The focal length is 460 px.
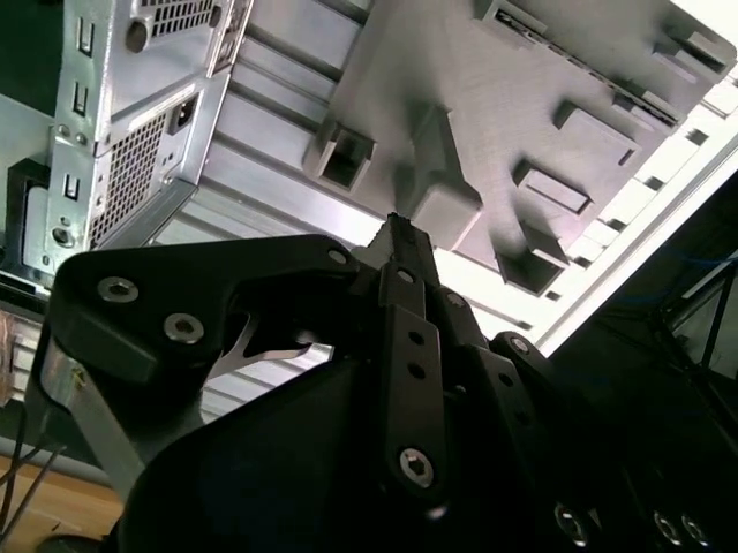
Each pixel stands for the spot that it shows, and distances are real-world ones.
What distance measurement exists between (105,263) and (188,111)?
0.809 feet

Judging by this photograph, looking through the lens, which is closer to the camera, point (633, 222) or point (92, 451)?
point (92, 451)

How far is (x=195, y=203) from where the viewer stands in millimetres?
371

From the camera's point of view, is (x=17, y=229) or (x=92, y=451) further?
(x=17, y=229)

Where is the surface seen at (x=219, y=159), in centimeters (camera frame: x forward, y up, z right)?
(34.8, 8.7, -11.3)

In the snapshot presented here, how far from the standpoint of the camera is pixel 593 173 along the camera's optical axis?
0.330 m

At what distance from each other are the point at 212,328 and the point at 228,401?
1.540 feet

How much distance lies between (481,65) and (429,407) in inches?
10.80

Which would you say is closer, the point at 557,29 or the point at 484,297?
the point at 557,29

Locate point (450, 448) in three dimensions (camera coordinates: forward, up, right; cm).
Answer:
(7.5, -2.9, 1.4)

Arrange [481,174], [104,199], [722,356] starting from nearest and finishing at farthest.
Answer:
1. [104,199]
2. [481,174]
3. [722,356]

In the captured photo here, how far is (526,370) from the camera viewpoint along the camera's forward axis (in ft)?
0.377

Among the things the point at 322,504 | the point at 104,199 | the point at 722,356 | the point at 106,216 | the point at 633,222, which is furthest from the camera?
the point at 722,356

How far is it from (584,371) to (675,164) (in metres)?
1.241

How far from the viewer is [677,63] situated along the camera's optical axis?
276mm

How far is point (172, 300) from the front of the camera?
0.081 m

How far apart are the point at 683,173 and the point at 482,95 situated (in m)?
0.164

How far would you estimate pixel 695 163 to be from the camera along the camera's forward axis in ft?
1.072

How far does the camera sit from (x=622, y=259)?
0.377 m

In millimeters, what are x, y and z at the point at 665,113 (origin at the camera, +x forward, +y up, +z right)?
(281, 99, 186)

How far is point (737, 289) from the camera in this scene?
1.207 meters

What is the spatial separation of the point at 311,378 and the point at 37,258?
0.600 feet

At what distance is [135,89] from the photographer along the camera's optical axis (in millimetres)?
180
